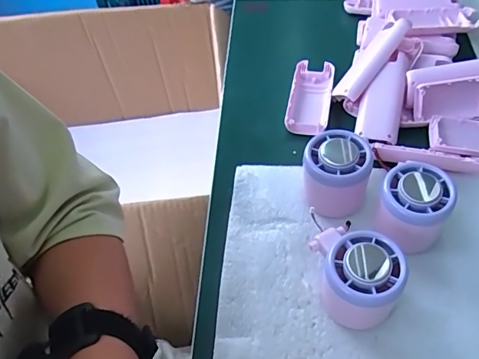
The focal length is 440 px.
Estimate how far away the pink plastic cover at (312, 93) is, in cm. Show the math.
Endpoints: (307, 60), (295, 134)
Physical size ≈ 8.1 cm
Apparent size = √((307 − 295)² + (134 − 60)²) = 75 px
Distance from the camera = focal length × physical size / apparent size = 440 × 8.1 / 75 = 47.5 cm
